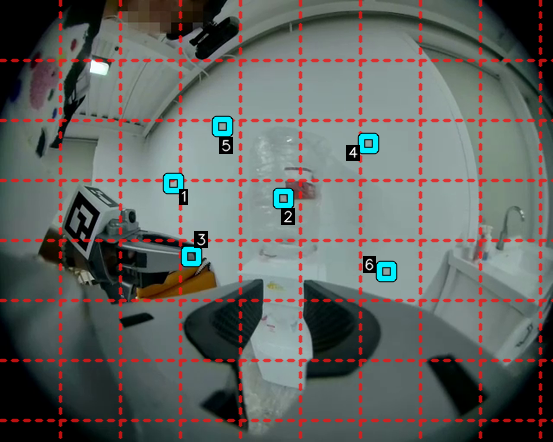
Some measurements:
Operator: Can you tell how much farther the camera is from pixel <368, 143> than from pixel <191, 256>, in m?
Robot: 0.344 meters
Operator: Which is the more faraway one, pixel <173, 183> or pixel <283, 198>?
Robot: pixel <173, 183>
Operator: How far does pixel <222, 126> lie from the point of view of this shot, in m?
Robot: 0.837 meters
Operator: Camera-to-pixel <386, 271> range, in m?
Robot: 0.520 meters
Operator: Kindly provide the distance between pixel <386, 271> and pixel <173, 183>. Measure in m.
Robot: 1.961 meters
